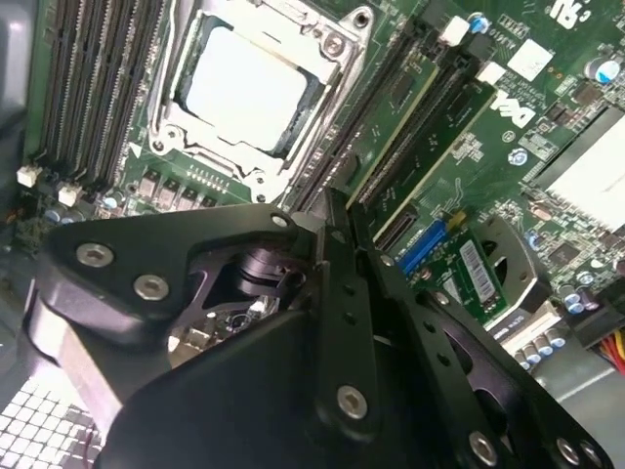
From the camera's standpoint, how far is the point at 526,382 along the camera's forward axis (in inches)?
3.82

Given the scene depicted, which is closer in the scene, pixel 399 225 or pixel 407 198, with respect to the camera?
pixel 407 198

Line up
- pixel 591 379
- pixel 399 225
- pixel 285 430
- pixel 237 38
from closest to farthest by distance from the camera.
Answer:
pixel 285 430
pixel 237 38
pixel 399 225
pixel 591 379

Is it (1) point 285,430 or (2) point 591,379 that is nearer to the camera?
(1) point 285,430

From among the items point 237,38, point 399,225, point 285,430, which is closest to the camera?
point 285,430

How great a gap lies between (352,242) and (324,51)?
8.1cm

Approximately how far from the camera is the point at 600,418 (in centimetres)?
20.6

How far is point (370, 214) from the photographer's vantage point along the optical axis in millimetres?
187

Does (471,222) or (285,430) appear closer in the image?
(285,430)

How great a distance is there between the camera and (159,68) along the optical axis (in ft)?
0.548

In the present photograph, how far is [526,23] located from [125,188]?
0.653ft

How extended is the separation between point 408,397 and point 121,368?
0.182ft

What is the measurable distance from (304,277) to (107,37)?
133 millimetres

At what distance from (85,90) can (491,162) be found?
18.9 centimetres

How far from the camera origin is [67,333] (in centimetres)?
6.8

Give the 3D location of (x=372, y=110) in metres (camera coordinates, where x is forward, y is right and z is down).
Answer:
(0.169, 0.027, -0.053)

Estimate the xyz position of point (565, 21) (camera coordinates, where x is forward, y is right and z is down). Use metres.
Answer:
(0.145, 0.097, -0.080)

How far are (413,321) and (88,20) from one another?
17.2 centimetres

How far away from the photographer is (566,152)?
17.1 cm

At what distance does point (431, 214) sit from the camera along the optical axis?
0.198 metres

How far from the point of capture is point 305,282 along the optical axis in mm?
106

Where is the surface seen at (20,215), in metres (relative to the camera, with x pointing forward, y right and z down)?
(0.208, -0.157, -0.009)

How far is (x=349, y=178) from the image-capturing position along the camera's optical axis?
0.171 m
